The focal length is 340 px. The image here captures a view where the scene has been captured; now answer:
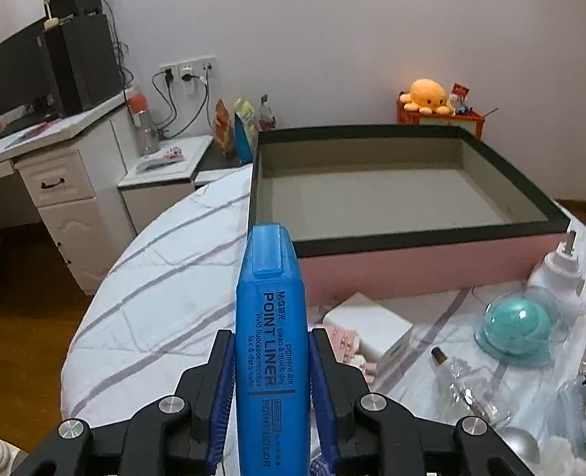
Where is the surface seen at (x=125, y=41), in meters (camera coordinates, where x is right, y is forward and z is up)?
(-0.695, 1.143, 0.855)

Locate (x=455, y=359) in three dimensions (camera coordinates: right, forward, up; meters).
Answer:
(0.113, 0.202, -0.081)

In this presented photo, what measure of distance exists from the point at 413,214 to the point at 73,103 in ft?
3.97

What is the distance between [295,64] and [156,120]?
65.1 centimetres

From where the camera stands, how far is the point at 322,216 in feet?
1.13

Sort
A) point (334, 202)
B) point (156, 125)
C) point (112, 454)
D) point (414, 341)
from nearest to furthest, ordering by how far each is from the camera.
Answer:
point (112, 454) → point (414, 341) → point (334, 202) → point (156, 125)

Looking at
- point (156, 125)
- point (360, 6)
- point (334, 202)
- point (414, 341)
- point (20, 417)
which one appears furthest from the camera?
point (156, 125)

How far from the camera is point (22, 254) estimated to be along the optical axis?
1559mm

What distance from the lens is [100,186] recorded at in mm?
1027

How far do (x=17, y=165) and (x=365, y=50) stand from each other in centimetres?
139.6

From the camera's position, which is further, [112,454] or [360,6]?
[360,6]

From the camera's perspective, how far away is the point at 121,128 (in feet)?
3.82

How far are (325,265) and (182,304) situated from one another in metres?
0.12

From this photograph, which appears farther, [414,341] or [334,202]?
[334,202]

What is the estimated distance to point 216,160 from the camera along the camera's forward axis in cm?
126.7

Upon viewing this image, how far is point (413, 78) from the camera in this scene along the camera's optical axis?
49.84 inches

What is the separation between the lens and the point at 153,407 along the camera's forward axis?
7.1 cm

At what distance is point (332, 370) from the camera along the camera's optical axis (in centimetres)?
9.4

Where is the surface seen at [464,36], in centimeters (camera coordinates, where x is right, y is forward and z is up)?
(75.0, 112.9, 86.7)

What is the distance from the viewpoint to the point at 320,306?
9.88 inches

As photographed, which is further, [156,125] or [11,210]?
[11,210]

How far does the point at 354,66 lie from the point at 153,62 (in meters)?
0.84

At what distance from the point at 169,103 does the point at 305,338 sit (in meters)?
1.46
